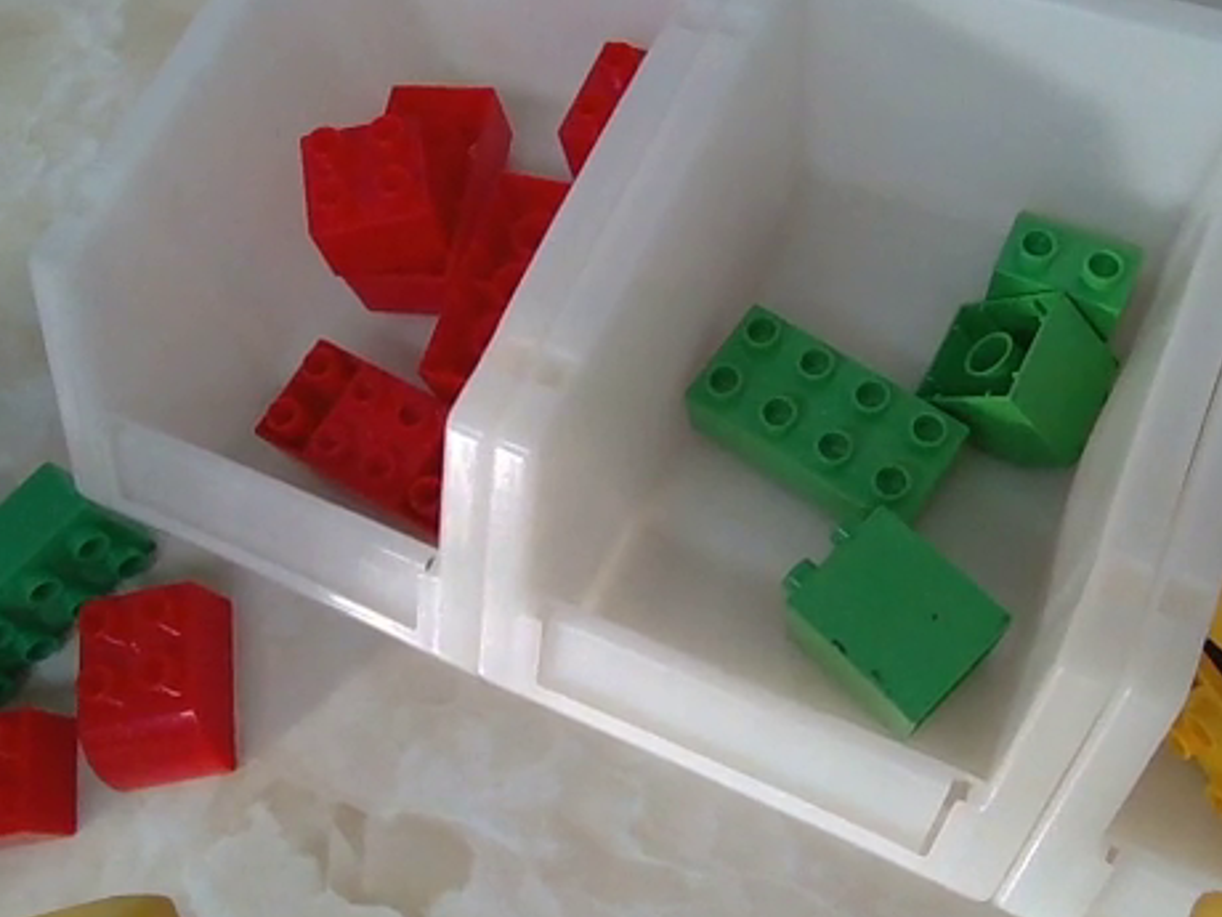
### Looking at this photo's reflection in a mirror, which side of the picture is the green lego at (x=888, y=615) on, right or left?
Left.

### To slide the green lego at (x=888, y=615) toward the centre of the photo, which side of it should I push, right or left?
Right.

